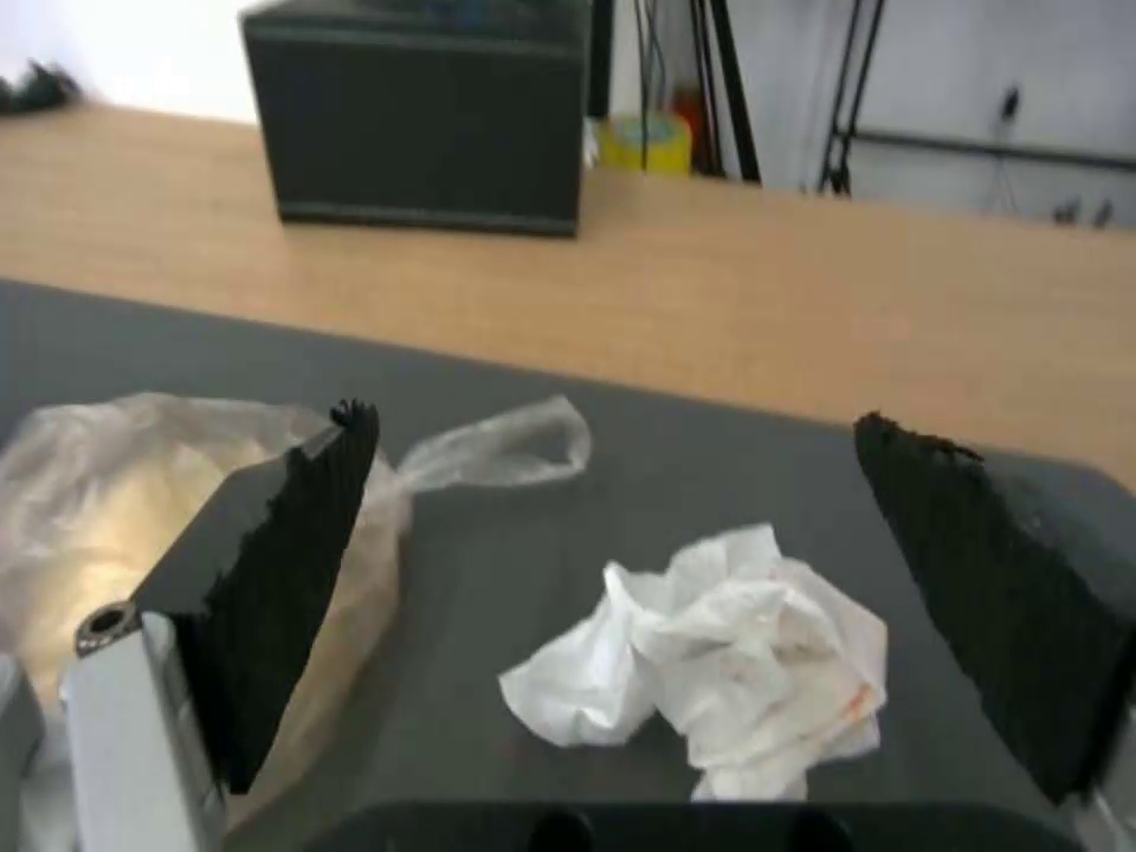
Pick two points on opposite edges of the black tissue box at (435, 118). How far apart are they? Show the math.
Physical size: about 19.7 cm
Edges: (259, 118), (582, 118)
Size in the image = 582 - 259 = 323 px
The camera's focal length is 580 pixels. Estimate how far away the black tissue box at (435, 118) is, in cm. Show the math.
Distance from the camera = focal length * physical size / size in the image = 580 * 19.7 / 323 = 35.4 cm
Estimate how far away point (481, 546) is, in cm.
21.5
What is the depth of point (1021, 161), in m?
2.37
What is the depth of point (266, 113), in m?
0.35
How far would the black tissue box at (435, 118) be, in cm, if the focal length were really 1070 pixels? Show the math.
Distance from the camera = focal length * physical size / size in the image = 1070 * 19.7 / 323 = 65.3 cm
